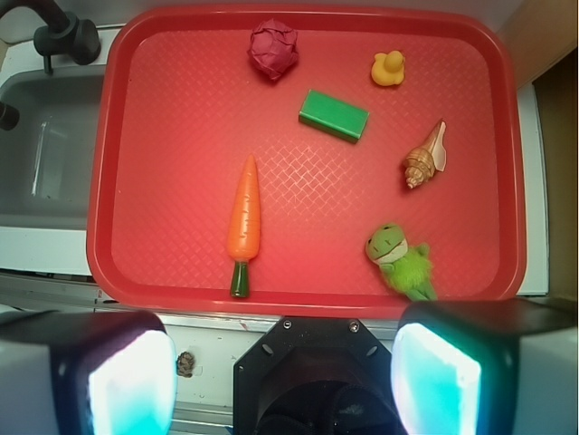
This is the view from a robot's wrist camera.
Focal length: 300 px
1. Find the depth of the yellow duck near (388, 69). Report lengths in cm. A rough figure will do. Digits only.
28
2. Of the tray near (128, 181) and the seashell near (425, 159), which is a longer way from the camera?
tray
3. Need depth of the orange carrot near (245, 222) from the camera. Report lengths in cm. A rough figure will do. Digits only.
27
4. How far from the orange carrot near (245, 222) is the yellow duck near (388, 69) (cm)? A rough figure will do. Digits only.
20
